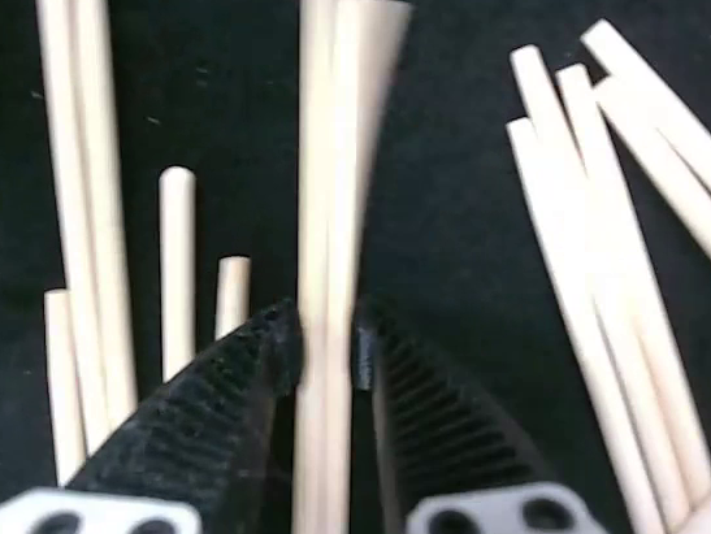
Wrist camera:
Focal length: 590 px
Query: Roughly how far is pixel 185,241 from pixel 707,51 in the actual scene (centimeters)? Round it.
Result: About 11 cm.
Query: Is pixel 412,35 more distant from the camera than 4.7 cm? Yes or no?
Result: Yes.
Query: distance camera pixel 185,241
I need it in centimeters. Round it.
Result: About 12 cm.
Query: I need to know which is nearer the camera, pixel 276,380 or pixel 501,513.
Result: Pixel 501,513.
